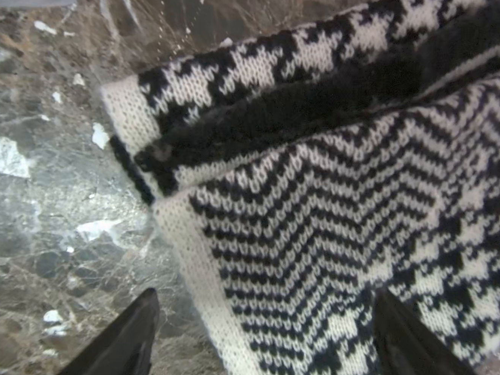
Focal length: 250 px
In the pointing direction, the distance still to close between the jaws and the black-and-white houndstooth blanket at pixel [351, 153] is 0.029 m.
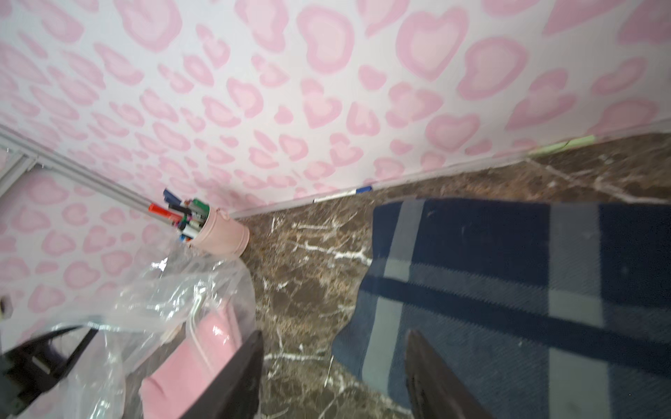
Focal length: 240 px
In the pointing direction, the distance still to close between the jaws and the blue waffle-textured blanket at pixel [532, 290] is 0.091 m.
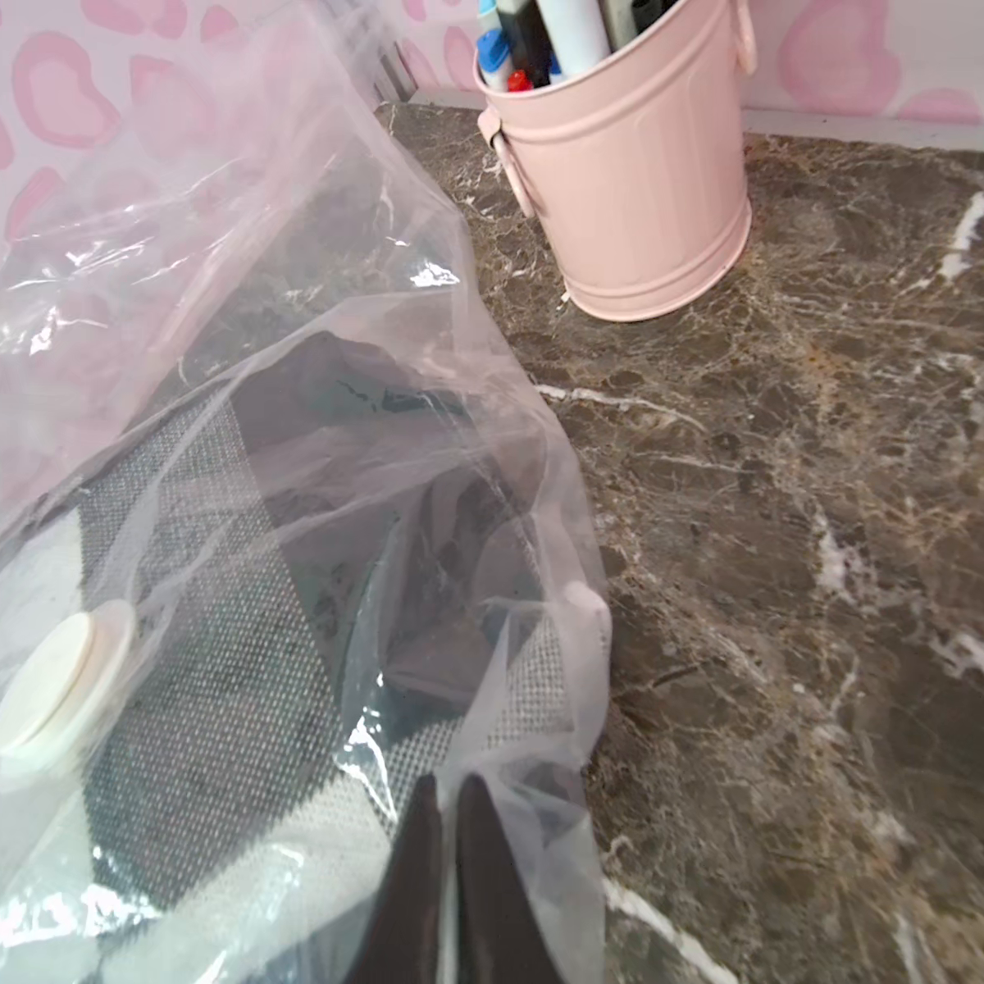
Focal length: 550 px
In the pointing direction, the distance still to close between the jaws and the vacuum bag at pixel [227, 453] is 0.119 m.
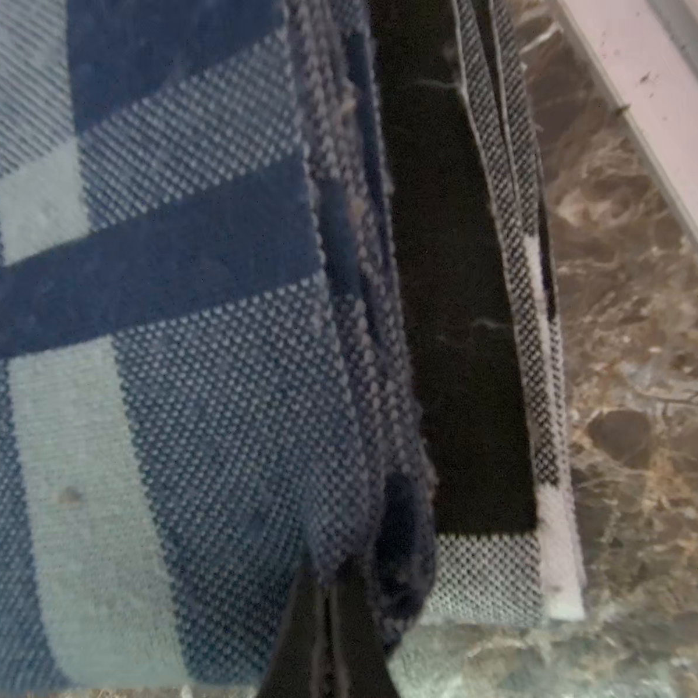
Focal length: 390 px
In the pointing direction, the distance still to close between the jaws and the blue waffle-textured blanket at pixel [100, 405] is 0.011 m.
